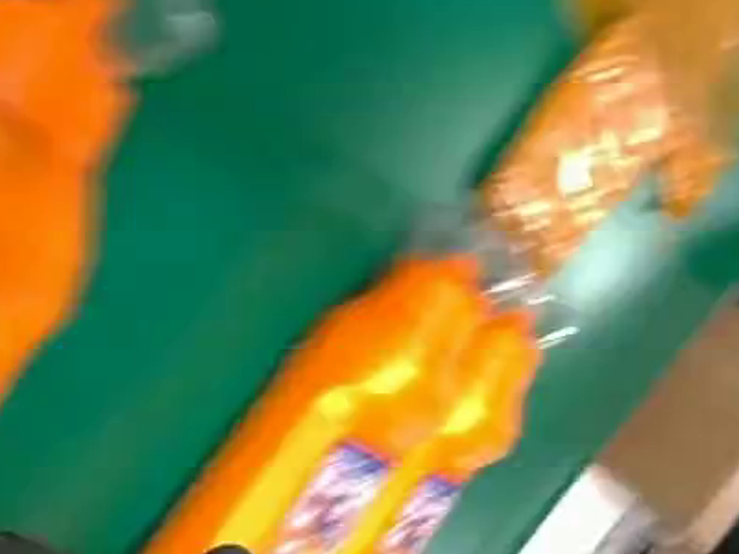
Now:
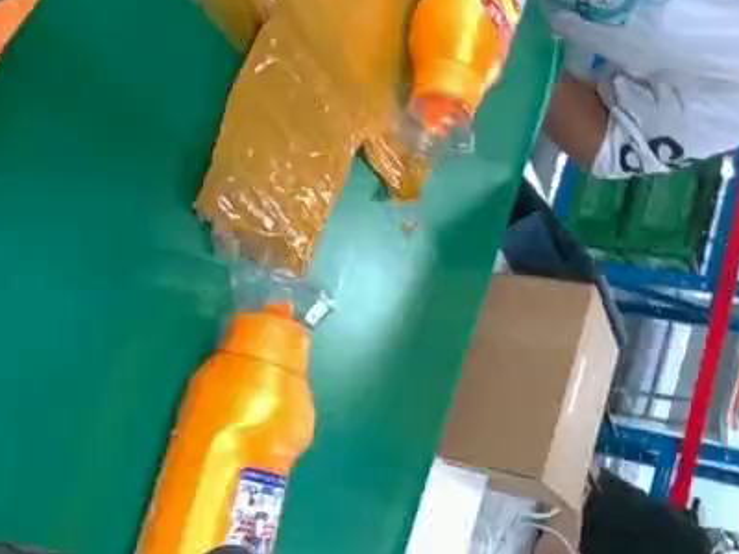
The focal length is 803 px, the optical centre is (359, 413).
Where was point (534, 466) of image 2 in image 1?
[688, 511]
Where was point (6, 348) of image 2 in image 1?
[259, 307]
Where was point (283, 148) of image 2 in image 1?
[583, 149]
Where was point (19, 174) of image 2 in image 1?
[330, 142]
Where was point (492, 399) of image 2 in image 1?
[671, 428]
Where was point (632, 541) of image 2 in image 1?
out of view
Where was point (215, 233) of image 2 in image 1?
[483, 223]
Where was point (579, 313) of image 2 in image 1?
out of view
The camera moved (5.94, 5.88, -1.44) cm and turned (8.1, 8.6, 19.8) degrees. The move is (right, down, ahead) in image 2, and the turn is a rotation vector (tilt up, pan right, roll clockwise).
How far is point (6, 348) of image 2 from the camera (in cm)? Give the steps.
In image 1: (259, 307)
Lens distortion: small
With the camera's turn undone = (259, 307) rotated by (-8.1, -8.6, -19.8) degrees = (125, 480)
Parallax in y = 480 - 348 = 132 px
Pixels from centre = 480 - 413 = 67 px
Depth = (focal length * move down - pixels from centre * move ahead) / parallax = (803 * 5.88 - 67 * (-1.44)) / 132 = (4721.64 - (-96.48)) / 132 = 4818.12 / 132 = 36.5 cm
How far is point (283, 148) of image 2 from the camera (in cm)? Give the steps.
In image 1: (583, 149)
Lens distortion: small
With the camera's turn undone = (583, 149) rotated by (-8.1, -8.6, -19.8) degrees = (377, 236)
Parallax in x = 377 - 283 = 94 px
Pixels from centre = 377 - 359 = 18 px
Depth = (focal length * move right - pixels from centre * move ahead) / parallax = (803 * 5.94 - 18 * (-1.44)) / 94 = (4769.82 - (-25.92)) / 94 = 4795.74 / 94 = 51.0 cm
